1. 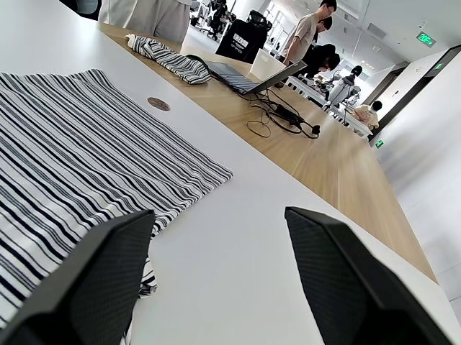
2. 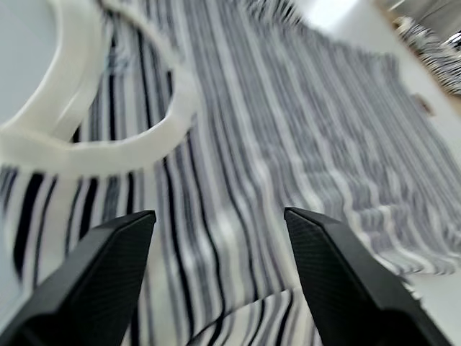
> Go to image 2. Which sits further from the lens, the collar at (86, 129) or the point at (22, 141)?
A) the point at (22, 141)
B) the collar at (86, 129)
B
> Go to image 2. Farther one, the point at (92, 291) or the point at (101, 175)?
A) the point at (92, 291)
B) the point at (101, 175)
B
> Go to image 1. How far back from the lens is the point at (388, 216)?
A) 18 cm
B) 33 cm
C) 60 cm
C
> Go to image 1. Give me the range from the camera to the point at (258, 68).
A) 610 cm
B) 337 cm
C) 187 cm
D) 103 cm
D
